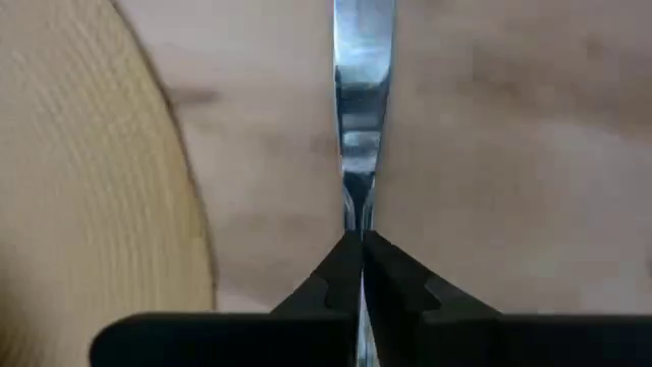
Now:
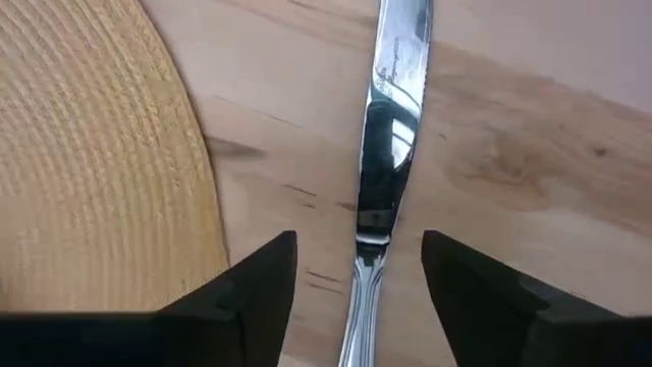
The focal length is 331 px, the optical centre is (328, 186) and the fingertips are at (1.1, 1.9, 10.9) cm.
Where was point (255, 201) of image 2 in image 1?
[225, 151]
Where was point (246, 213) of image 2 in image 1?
[216, 163]
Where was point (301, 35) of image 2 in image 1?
out of view
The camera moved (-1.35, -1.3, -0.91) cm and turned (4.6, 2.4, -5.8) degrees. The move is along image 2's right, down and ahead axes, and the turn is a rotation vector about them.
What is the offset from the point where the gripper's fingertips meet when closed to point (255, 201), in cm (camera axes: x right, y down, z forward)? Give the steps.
Match in image 1: (225, 151)
Lens distortion: small
Without the rotation = (225, 151) rotated by (-4.6, -2.4, 5.8) degrees = (213, 166)
Parallax in x = 213 - 255 = -42 px
Pixels from centre = 213 - 328 = -115 px
Depth = (focal length · move right - pixels from centre · move ahead) / parallax = (331 · (-1.35) - (-115) · (-0.91)) / (-42) = (-446.85 - 104.65) / (-42) = -551.5 / (-42) = 13.1 cm
Right of the camera = (x - centre x) · depth / focal length = (255 - 328) · 13.1 / 331 = -2.9 cm
Down from the camera = (y - centre y) · depth / focal length = (201 - 186) · 13.1 / 331 = 0.6 cm
From the fingertips = (right, down, depth) - fingertips = (-2.9, 0.6, 13.1) - (1.1, 1.9, 10.9) = (-4.0, -1.3, 2.2) cm
Between the fingers? no
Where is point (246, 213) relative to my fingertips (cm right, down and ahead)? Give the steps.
Match in image 1: (216, 163)
Lens distortion: small
Without the rotation = (216, 163) rotated by (-4.6, -2.4, 5.8) degrees = (202, 177)
Parallax in x = 202 - 246 = -44 px
Pixels from centre = 202 - 328 = -126 px
Depth = (focal length · move right - pixels from centre · move ahead) / parallax = (331 · (-1.35) - (-126) · (-0.91)) / (-44) = (-446.85 - 114.66) / (-44) = -561.51 / (-44) = 12.8 cm
Right of the camera = (x - centre x) · depth / focal length = (246 - 328) · 12.8 / 331 = -3.2 cm
Down from the camera = (y - centre y) · depth / focal length = (213 - 186) · 12.8 / 331 = 1.0 cm
From the fingertips = (right, down, depth) - fingertips = (-3.2, 1.0, 12.8) - (1.1, 1.9, 10.9) = (-4.3, -0.9, 1.9) cm
Between the fingers? no
